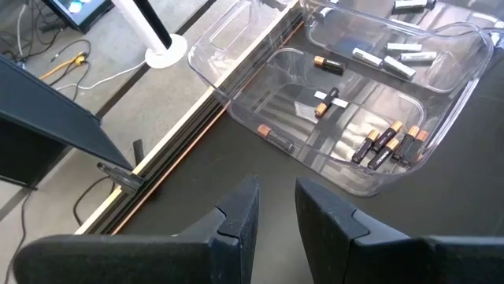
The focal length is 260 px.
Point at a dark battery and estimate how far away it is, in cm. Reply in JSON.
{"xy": [279, 141], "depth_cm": 31.6}
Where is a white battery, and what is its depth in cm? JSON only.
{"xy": [359, 54], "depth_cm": 35.0}
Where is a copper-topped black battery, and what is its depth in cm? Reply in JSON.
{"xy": [389, 133], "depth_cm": 29.3}
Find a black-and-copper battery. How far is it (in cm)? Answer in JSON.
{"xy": [365, 147], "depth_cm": 29.8}
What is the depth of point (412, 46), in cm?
33.3
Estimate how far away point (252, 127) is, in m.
0.342
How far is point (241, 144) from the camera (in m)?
0.344
